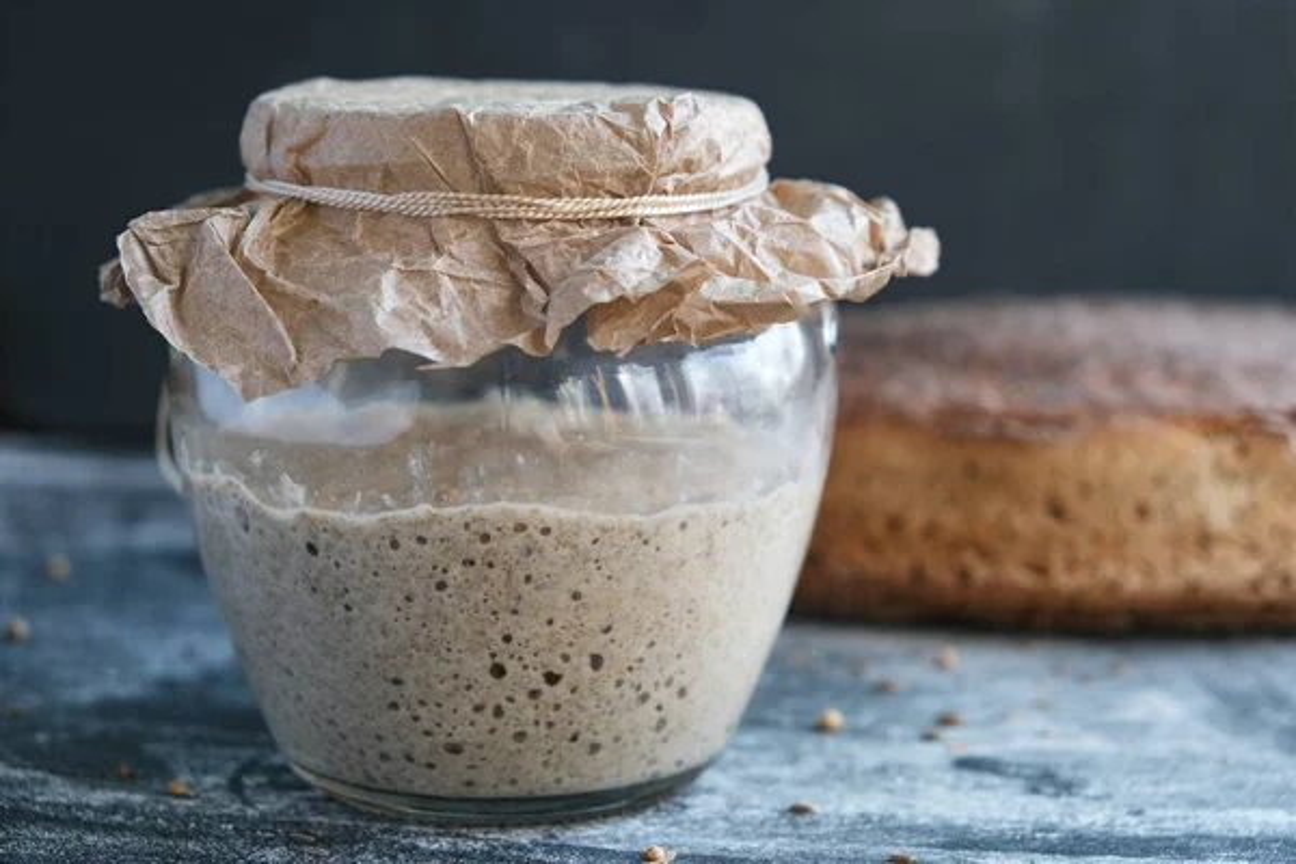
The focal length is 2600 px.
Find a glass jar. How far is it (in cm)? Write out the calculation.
Location: (510, 562)
Edge pixels: (219, 601), (815, 510)
Size in pixels = sqrt((815 - 219)^2 + (601 - 510)^2) = 603 px
Physical size: about 10.7 cm
Distance from the camera = focal length * physical size / size in pixels = 2600 * 10.7 / 603 = 46.1 cm
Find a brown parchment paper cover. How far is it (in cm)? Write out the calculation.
Location: (478, 266)
Edge pixels: (102, 273), (932, 234)
Size in pixels = sqrt((932 - 102)^2 + (273 - 234)^2) = 831 px
Physical size: about 14.2 cm
Distance from the camera = focal length * physical size / size in pixels = 2600 * 14.2 / 831 = 44.4 cm
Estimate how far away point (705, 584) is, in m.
0.469
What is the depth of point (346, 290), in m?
0.437
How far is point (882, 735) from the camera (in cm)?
53.6
